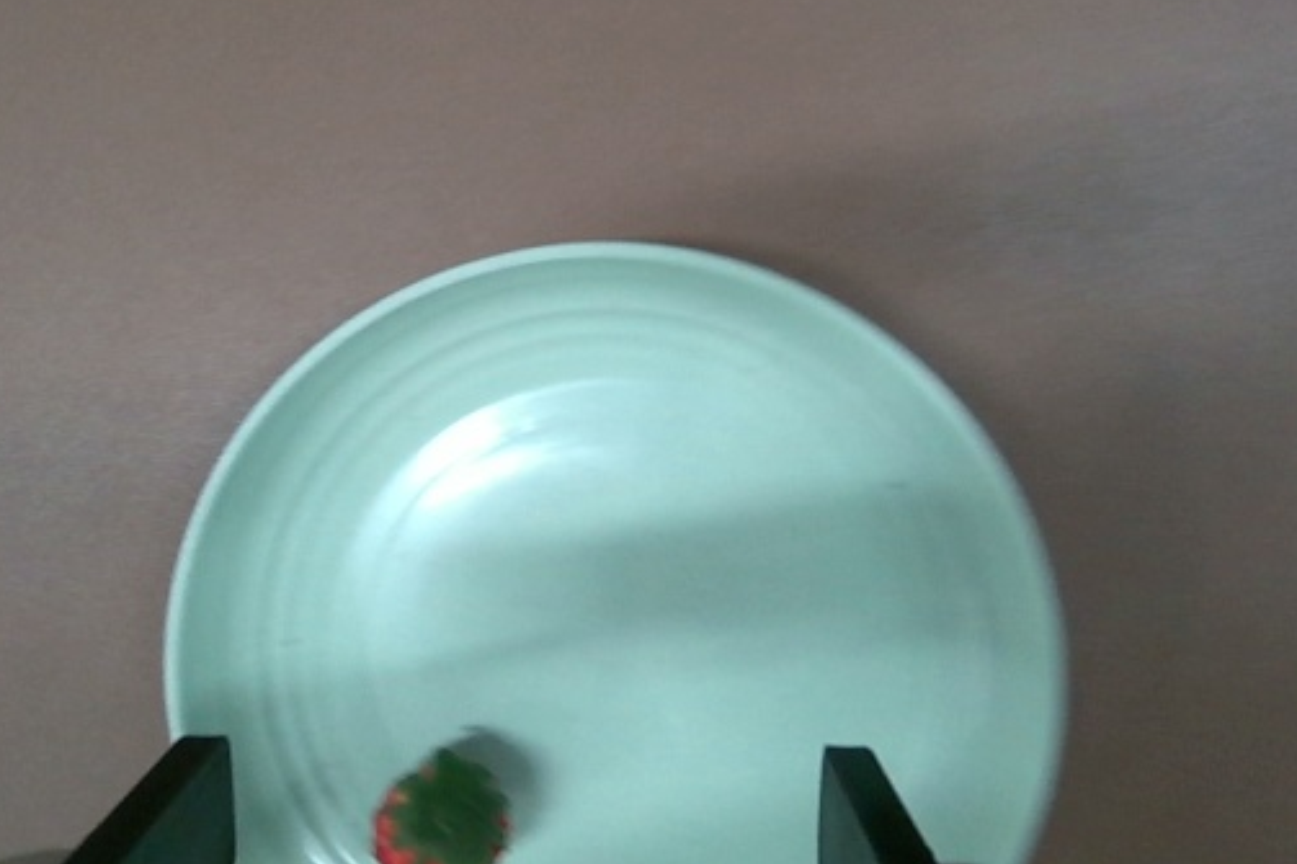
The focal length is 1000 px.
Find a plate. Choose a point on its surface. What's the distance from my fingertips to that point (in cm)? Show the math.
Where the fingertips would meet: pixel (528, 801), depth ≈ 16.4 cm
Plate: pixel (663, 517), depth ≈ 23.8 cm
Ahead = object depth - fingertip depth = 23.8 - 16.4 = 7.4 cm
Right of the fingertips ≈ 2.8 cm
Down from the fingertips ≈ -4.0 cm
Distance = √(ahead² + right² + down²) = √(7.4² + 2.8² + (-4.0)²) = 8.9 cm
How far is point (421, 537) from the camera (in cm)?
24.1
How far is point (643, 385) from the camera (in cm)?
23.3
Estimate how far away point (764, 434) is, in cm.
23.2
